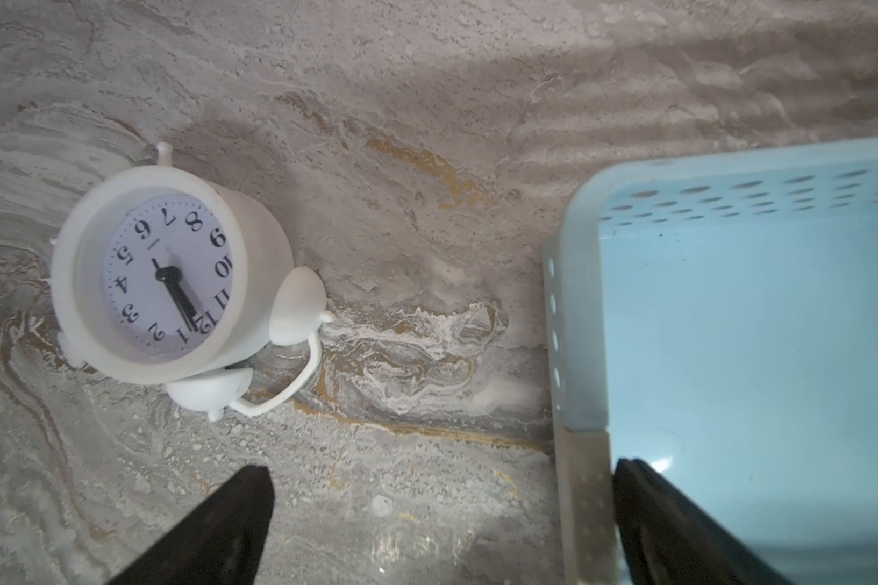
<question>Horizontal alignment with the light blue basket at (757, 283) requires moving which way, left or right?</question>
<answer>It's right for the light blue basket at (757, 283).</answer>
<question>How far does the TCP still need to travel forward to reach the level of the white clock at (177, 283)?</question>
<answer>Still 77 mm.</answer>
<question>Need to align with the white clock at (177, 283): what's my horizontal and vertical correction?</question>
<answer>Adjust 116 mm left and 11 mm up.</answer>
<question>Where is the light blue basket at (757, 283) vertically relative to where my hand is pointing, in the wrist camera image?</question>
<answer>5 mm up.</answer>
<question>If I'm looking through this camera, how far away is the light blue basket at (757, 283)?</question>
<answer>Somewhere near 171 mm.</answer>
